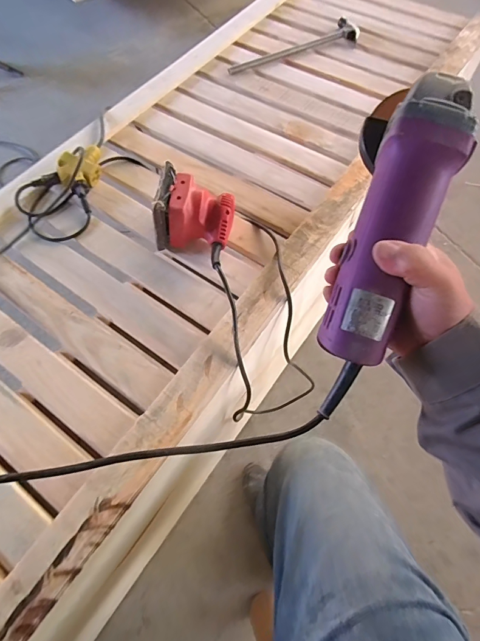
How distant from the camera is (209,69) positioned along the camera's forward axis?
3.041 ft

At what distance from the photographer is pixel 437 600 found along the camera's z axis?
0.43 metres

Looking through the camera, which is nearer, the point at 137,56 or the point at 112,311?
the point at 112,311

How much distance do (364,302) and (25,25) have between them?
2387mm

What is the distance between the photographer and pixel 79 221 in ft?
2.32

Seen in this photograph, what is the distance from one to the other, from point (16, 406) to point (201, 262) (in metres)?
0.37

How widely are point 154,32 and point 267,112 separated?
170.3 cm

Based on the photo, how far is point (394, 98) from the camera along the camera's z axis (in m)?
0.36

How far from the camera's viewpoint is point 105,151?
0.78 m

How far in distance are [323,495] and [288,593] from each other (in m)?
0.12

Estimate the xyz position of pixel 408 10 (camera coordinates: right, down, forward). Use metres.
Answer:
(0.453, -0.835, 0.985)

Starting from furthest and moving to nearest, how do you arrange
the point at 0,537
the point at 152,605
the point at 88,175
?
the point at 152,605 → the point at 88,175 → the point at 0,537

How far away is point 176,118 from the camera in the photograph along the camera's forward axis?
2.775ft

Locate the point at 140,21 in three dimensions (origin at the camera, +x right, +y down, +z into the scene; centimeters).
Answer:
(-54.2, -161.9, 197.8)

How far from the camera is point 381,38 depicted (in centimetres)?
93.3

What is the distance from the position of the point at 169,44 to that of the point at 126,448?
2238mm

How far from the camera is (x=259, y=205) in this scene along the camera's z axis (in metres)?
0.71

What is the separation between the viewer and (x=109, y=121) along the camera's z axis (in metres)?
0.83

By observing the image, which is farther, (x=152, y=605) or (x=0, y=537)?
(x=152, y=605)

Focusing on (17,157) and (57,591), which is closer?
(57,591)

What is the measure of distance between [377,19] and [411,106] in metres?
0.94

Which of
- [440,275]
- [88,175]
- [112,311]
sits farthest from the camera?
[88,175]

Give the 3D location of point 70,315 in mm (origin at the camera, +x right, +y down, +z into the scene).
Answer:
(-286, -8, 614)
